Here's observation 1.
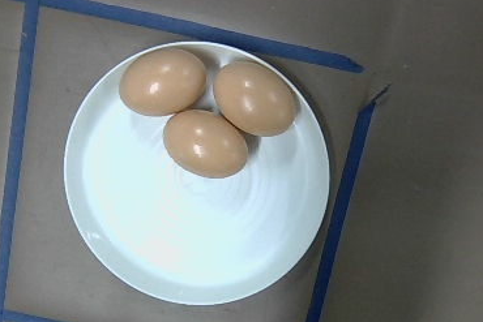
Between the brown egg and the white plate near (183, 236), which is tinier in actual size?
the brown egg
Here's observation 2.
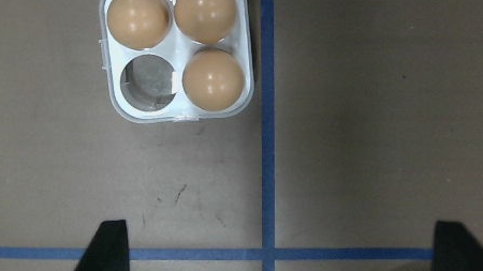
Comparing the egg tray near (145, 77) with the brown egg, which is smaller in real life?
the brown egg
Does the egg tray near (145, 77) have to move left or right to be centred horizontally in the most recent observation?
right
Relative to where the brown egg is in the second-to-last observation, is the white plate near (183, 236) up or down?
down
